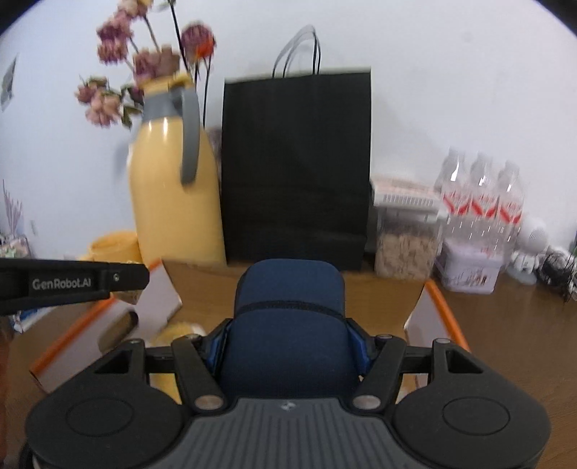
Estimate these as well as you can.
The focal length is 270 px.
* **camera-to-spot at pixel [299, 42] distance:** 40.0 cm.
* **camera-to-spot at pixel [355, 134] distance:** 35.3 cm.
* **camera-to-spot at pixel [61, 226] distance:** 84.7 cm.
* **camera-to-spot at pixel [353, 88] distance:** 32.3 cm.
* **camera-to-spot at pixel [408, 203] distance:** 33.4 cm.
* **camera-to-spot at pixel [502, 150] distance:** 37.1 cm.
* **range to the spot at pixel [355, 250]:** 42.3 cm.
